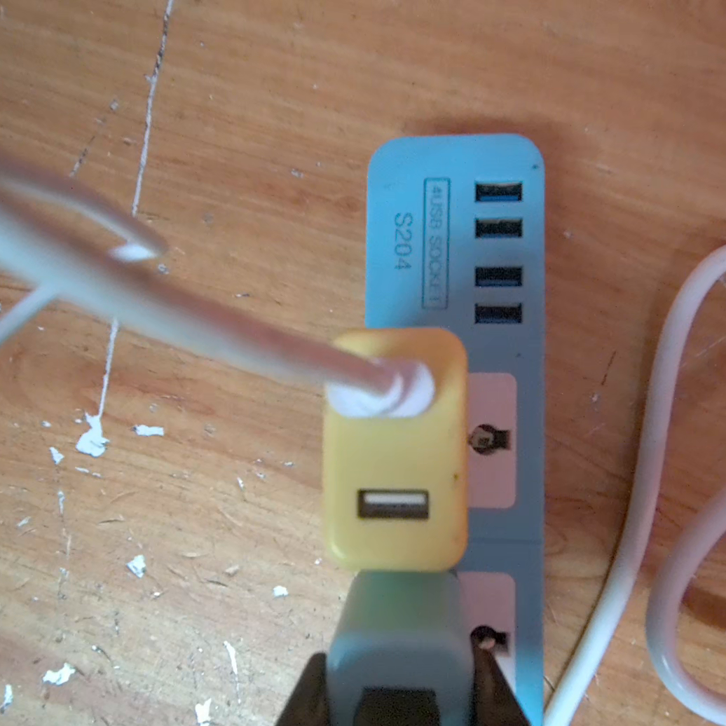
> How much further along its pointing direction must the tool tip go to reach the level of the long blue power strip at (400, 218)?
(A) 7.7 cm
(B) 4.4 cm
A
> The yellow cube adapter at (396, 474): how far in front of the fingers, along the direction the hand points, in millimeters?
13 mm
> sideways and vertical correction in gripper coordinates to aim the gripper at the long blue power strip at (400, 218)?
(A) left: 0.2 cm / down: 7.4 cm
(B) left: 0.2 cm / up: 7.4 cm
B
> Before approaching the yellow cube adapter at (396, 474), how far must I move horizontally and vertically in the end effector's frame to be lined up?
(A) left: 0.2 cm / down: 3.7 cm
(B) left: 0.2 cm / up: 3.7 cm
B
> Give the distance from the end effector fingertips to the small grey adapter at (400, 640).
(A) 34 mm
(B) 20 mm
B
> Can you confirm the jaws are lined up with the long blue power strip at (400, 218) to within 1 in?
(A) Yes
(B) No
B
